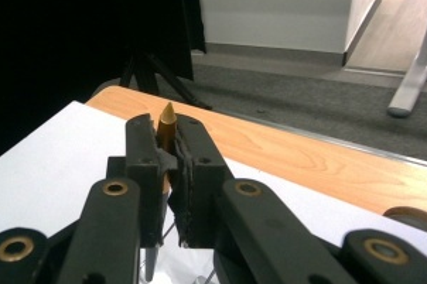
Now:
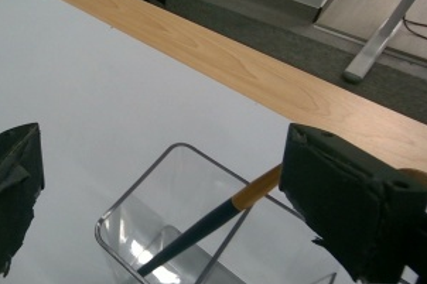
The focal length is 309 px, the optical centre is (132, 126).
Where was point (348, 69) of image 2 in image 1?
[392, 105]
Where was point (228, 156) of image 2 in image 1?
hidden
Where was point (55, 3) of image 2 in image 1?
[100, 115]
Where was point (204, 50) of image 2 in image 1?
[217, 132]
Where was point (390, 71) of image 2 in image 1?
out of view
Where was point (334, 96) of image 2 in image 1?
[329, 153]
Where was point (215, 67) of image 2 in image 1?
[227, 144]
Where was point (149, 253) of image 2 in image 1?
out of view
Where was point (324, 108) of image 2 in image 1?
[321, 164]
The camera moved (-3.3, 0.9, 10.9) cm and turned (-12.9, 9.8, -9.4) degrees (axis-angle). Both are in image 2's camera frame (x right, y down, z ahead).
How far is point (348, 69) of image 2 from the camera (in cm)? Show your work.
Match in image 1: (392, 105)
Lens distortion: small
Corrected for the turn = (392, 105) rotated by (12.9, -9.8, 9.4) degrees = (323, 75)
Disparity in x = 323 − 348 = -25 px
Pixels from centre = 323 − 132 = 191 px
Depth = (focal length × move right − pixels from centre × move ahead) ÷ disparity = (309 × (-3.3) − 191 × 10.9) ÷ (-25) = (-1019.7 − 2081.9) ÷ (-25) = -3101.6 ÷ (-25) = 124.1 cm
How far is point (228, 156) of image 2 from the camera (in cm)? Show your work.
Match in image 1: hidden, so can't triangulate
Depth by eye ≈ 26.5 cm
